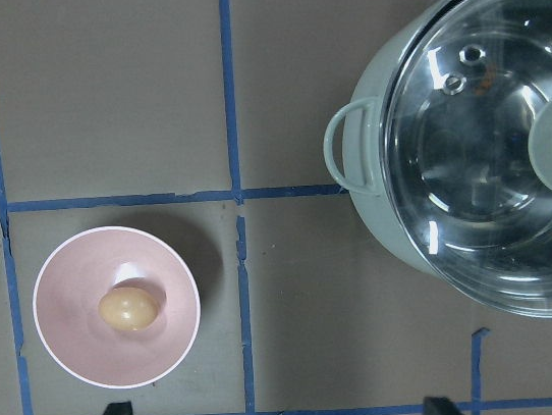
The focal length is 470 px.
> If a conveyor moved the egg at <127, 308> sideways until it reached the gripper, would it carry the egg at <127, 308> left or right in the camera image?
Right.
> Suppose the pink bowl at <105, 257> gets flicked horizontally so it crosses the whole picture before leaving. Does it go right or left?
Right.
